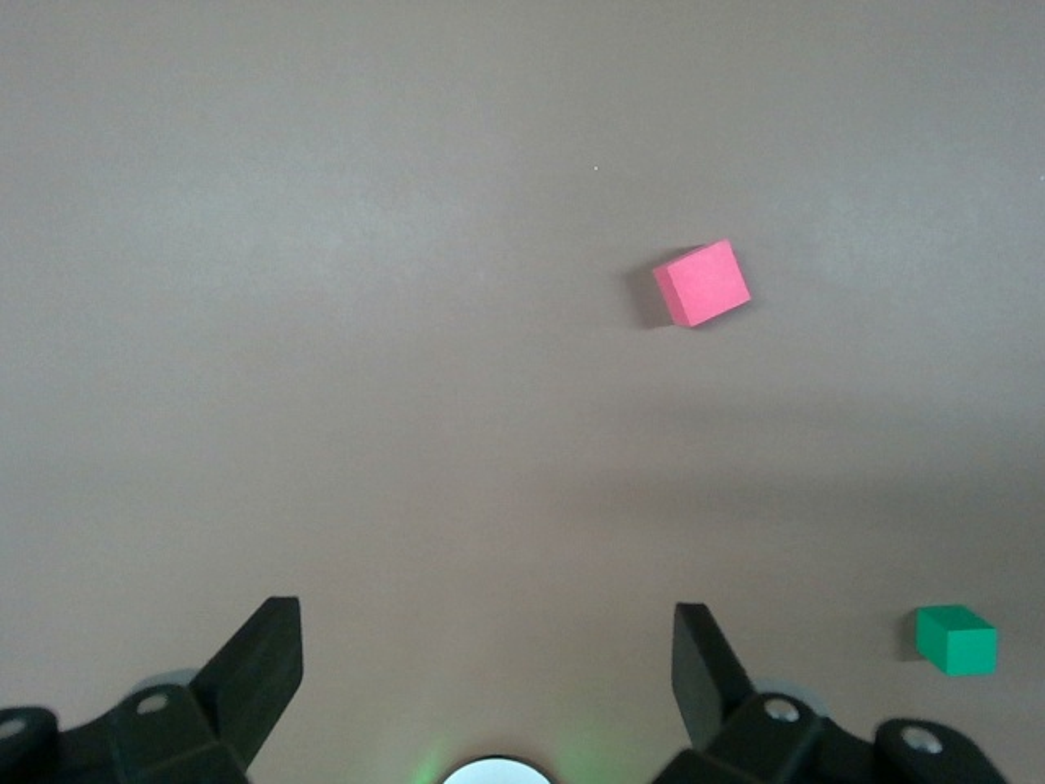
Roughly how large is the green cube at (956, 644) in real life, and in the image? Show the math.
Real span ~ 6.8 cm
Edge pixels: (956, 606), (956, 675)
Apparent span = 675 - 606 = 69 px
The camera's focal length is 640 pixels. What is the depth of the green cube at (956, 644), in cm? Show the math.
Distance = focal length * real span / apparent span = 640 * 6.8 / 69 = 63.1 cm
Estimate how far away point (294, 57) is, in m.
0.59
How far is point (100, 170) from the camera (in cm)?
60.6
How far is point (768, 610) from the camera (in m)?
0.68
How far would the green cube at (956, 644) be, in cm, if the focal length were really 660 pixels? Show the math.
Distance = focal length * real span / apparent span = 660 * 6.8 / 69 = 65.0 cm
